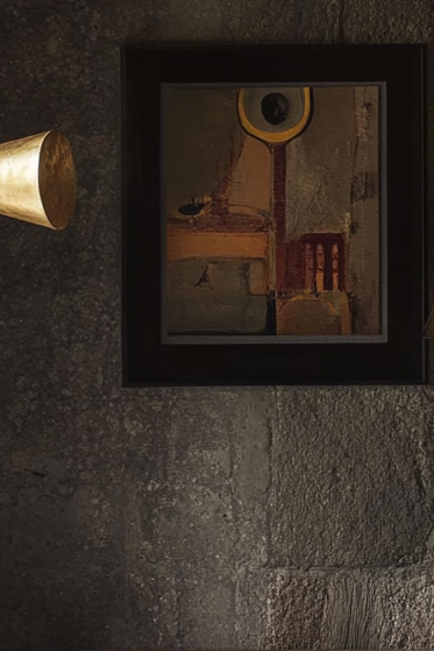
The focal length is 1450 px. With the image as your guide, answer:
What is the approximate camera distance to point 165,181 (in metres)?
3.30

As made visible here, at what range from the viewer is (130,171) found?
10.8ft

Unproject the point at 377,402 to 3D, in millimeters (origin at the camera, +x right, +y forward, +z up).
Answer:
(365, 3287, -175)

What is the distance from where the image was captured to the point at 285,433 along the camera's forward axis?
330 cm

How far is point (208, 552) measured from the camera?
130 inches

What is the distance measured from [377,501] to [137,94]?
107 centimetres

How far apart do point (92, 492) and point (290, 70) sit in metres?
1.05

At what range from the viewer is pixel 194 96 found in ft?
10.8

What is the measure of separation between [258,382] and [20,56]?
0.91 meters

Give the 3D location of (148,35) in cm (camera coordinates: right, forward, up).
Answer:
(-15, 331, 66)

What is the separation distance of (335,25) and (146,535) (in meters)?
1.23

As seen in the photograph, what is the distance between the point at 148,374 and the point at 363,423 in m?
0.50

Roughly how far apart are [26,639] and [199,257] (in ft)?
3.13

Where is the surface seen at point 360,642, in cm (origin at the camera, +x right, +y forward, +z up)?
(33, 329, -72)

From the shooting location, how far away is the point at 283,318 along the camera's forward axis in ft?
10.8

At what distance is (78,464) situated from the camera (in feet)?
10.9

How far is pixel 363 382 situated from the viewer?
3.28 meters

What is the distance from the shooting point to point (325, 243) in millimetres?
3285
